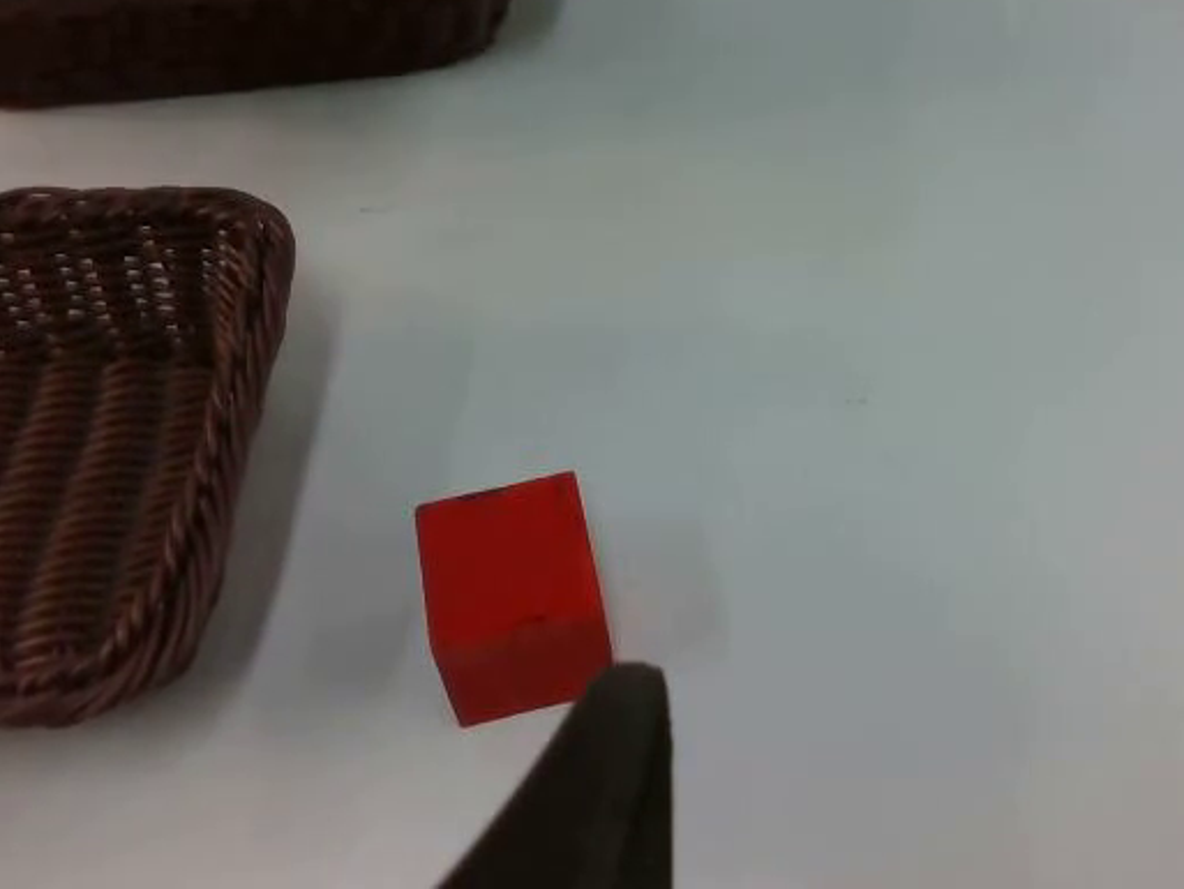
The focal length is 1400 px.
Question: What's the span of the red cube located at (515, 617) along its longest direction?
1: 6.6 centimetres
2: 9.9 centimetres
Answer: 1

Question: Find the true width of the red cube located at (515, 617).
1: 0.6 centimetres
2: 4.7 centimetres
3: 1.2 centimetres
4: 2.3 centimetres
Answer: 2

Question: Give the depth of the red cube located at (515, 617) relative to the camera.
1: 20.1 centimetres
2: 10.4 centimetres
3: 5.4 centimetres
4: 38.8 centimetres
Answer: 4

